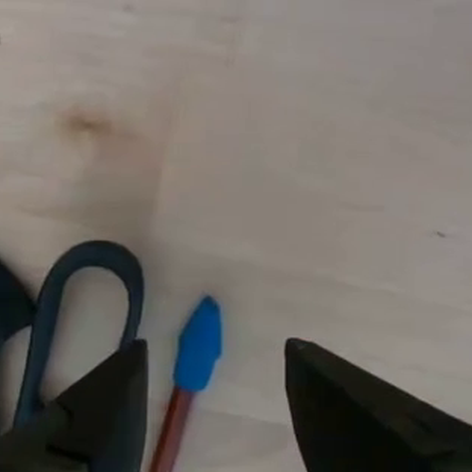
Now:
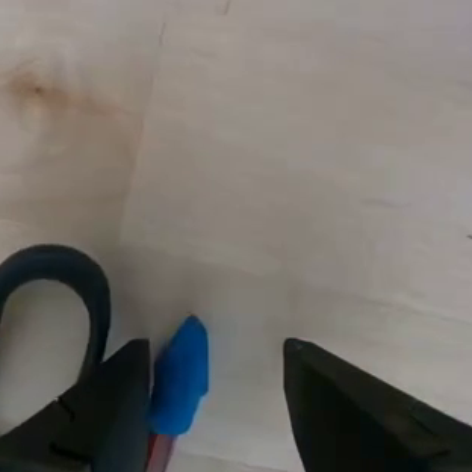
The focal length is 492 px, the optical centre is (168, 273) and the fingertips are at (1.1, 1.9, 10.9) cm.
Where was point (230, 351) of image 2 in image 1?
[241, 326]
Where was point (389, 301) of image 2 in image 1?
[368, 286]
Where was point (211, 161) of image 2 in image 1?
[221, 177]
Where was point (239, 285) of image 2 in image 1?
[246, 272]
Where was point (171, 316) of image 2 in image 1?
[193, 296]
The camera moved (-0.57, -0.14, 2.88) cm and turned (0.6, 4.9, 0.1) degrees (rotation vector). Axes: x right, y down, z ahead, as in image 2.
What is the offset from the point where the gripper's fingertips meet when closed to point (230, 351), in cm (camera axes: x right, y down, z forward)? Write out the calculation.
Match in image 1: (241, 326)
Lens distortion: small
Corrected for the turn = (241, 326) rotated by (-0.6, -4.9, -0.1) degrees = (199, 331)
Shift in x = 199 - 230 = -31 px
Pixels from centre = 199 - 168 = 31 px
Depth = (focal length * move right - pixels from centre * move ahead) / shift = (492 * (-0.57) - 31 * 2.88) / (-31) = (-280.44 - 89.28) / (-31) = -369.72 / (-31) = 11.9 cm
Right of the camera = (x - centre x) * depth / focal length = (230 - 168) * 11.9 / 492 = 1.5 cm
Down from the camera = (y - centre y) * depth / focal length = (351 - 273) * 11.9 / 492 = 1.9 cm
Offset = (right, down, depth) - fingertips = (1.5, 1.9, 11.9) - (1.1, 1.9, 10.9) = (0.4, 0.0, 1.0) cm
Would the fingertips close on that exact spot? maybe
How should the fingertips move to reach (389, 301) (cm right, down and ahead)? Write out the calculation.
Match in image 1: (368, 286)
Lens distortion: small
Corrected for the turn = (368, 286) rotated by (-0.6, -4.9, -0.1) degrees = (321, 290)
Shift in x = 321 - 389 = -68 px
Pixels from centre = 321 - 168 = 153 px
Depth = (focal length * move right - pixels from centre * move ahead) / shift = (492 * (-0.57) - 153 * 2.88) / (-68) = (-280.44 - 440.64) / (-68) = -721.08 / (-68) = 10.6 cm
Right of the camera = (x - centre x) * depth / focal length = (389 - 168) * 10.6 / 492 = 4.8 cm
Down from the camera = (y - centre y) * depth / focal length = (301 - 273) * 10.6 / 492 = 0.6 cm
Offset = (right, down, depth) - fingertips = (4.8, 0.6, 10.6) - (1.1, 1.9, 10.9) = (3.7, -1.3, -0.3) cm
Would the fingertips close on that exact spot? maybe
